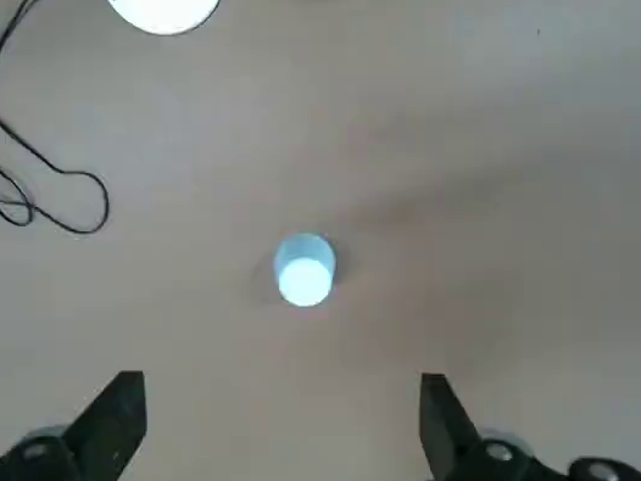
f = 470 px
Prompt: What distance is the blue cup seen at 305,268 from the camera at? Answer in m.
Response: That's 0.519 metres.

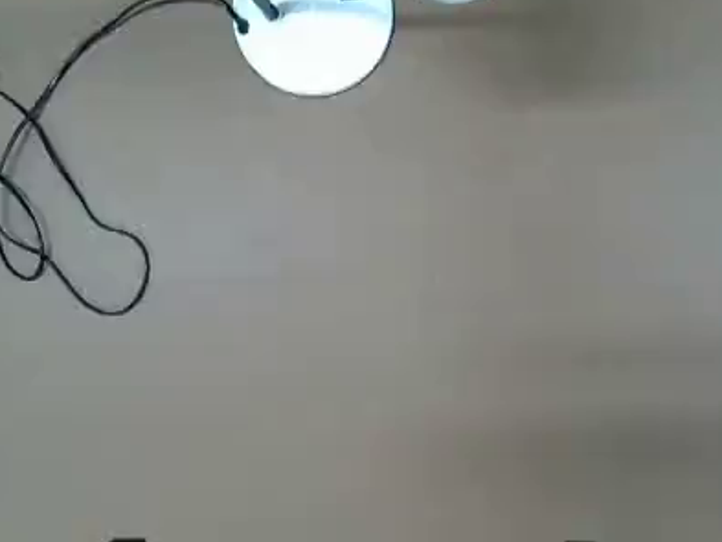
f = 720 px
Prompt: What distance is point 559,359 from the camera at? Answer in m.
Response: That's 0.629 metres.

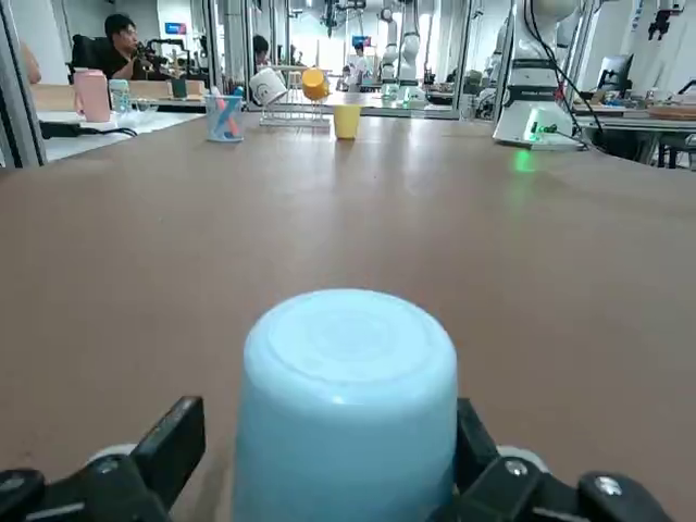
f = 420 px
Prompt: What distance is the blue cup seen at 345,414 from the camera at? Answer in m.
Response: That's 0.095 metres.

